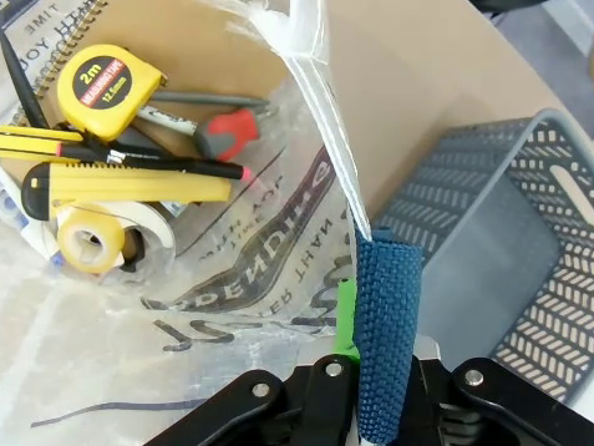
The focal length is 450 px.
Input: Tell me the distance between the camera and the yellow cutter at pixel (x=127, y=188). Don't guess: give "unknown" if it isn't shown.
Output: 20.6 cm
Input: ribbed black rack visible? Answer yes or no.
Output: no
